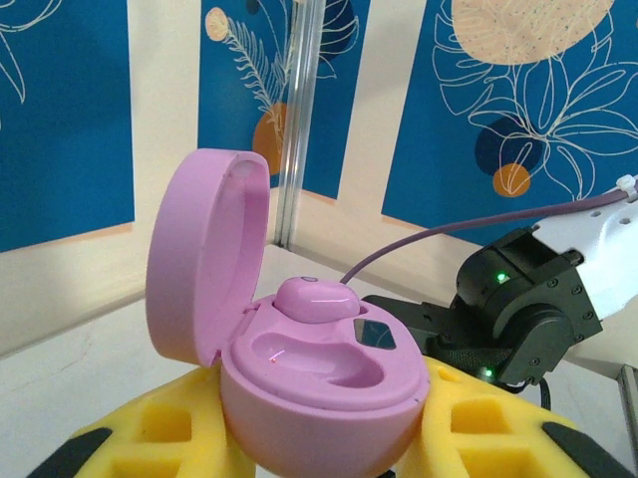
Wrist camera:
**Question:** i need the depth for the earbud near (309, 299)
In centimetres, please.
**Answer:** about 9.3 cm

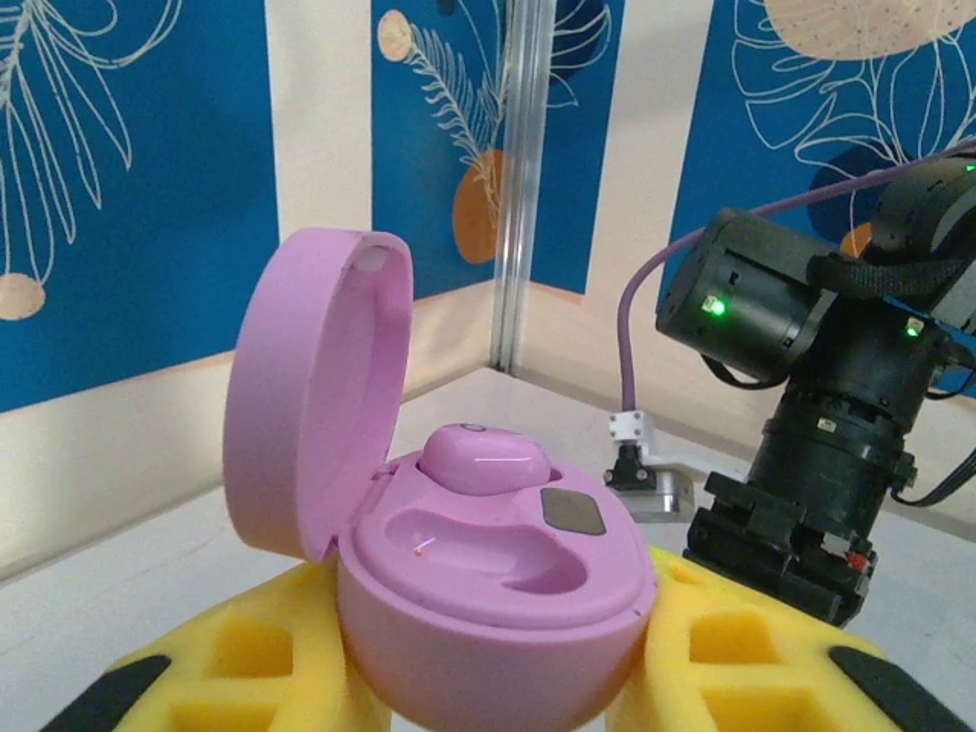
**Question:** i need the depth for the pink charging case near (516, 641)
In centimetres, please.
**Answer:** about 5.7 cm

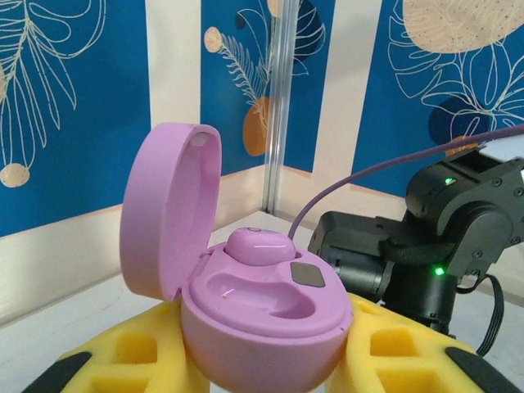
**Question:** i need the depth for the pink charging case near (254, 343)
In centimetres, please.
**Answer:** about 5.7 cm

